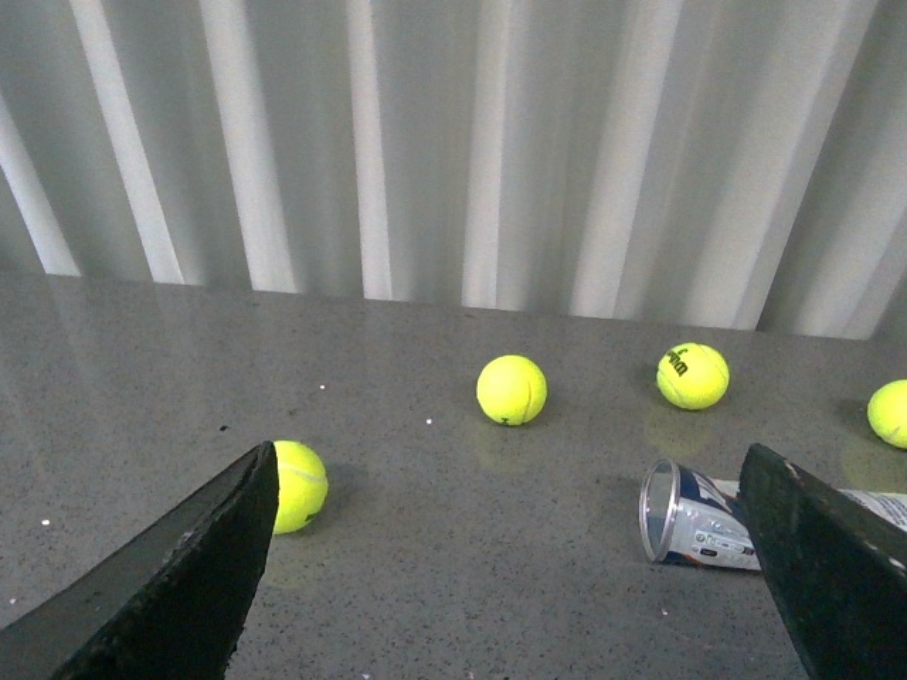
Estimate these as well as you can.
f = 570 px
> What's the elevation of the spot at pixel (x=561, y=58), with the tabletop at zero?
306 mm.
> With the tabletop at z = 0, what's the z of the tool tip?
279 mm.
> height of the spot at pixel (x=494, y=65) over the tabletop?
297 mm.
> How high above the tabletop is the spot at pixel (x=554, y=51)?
313 mm.
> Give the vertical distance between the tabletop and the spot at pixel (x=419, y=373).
0 mm.
